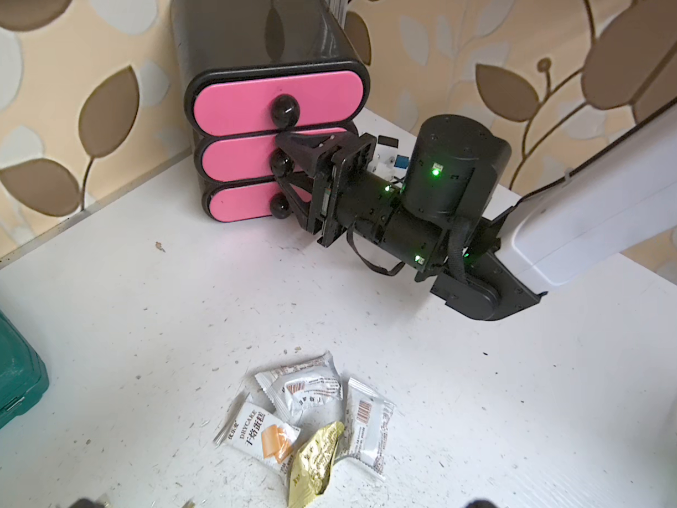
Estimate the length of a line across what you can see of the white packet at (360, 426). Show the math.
Physical span ≈ 4.2 cm
Edge pixels: (345, 424), (387, 431)
Span in the image = √((387 − 345)² + (431 − 424)²) = 43 px
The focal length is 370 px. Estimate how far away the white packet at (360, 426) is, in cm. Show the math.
Distance = focal length × physical span / span in the image = 370 × 4.2 / 43 = 36.1 cm
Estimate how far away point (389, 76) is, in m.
0.672
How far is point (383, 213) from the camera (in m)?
0.351
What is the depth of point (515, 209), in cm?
29.7
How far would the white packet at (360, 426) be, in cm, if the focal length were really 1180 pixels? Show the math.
Distance = focal length × physical span / span in the image = 1180 × 4.2 / 43 = 115.3 cm
